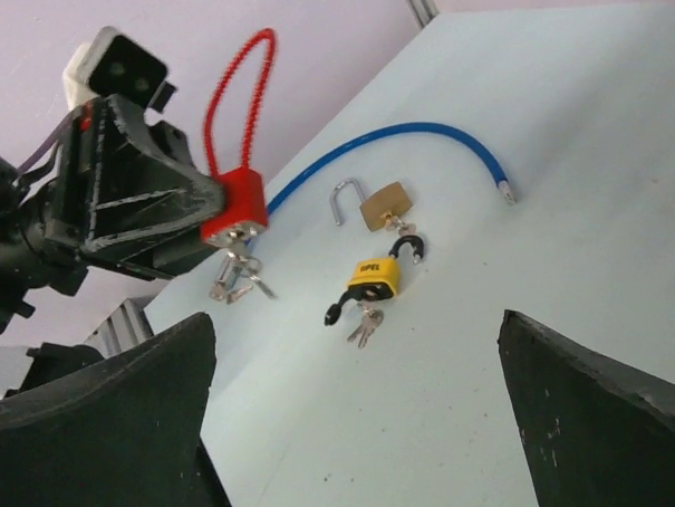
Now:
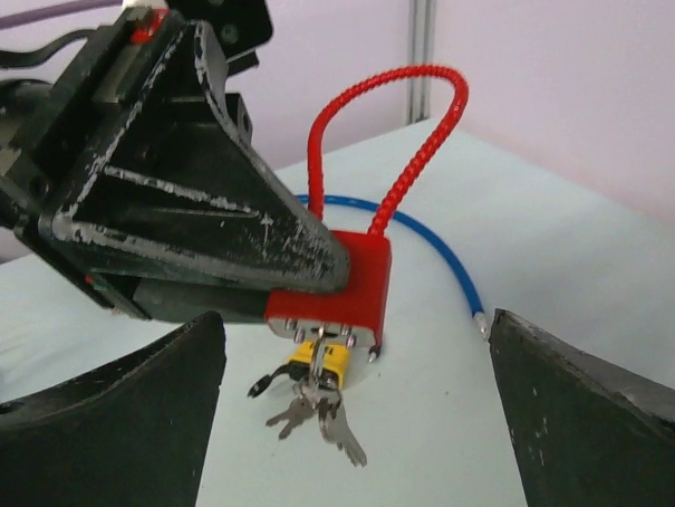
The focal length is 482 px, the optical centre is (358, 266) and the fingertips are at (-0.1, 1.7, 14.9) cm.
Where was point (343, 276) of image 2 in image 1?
[220, 200]
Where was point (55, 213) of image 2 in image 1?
[84, 241]
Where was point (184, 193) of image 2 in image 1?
[137, 199]
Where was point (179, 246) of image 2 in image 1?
[144, 226]
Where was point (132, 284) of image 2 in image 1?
[149, 259]
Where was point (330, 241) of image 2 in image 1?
[211, 185]
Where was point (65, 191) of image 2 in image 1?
[85, 228]
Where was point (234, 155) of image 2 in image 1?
[158, 164]
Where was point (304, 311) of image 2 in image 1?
[216, 227]
